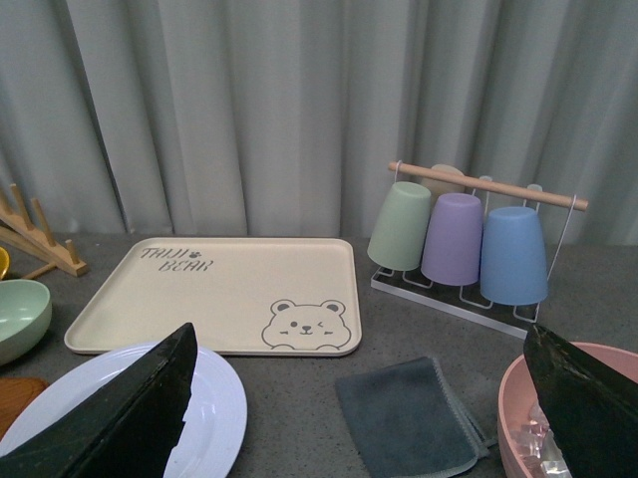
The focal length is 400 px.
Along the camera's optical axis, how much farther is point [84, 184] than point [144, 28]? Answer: Roughly 116 mm farther from the camera.
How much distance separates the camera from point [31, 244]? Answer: About 680 mm from the camera.
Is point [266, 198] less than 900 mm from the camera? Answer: yes
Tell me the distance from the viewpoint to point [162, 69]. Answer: Looks like 613 mm.
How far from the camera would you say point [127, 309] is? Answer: 573 mm, roughly.
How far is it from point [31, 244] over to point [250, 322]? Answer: About 438 mm, straight-line.
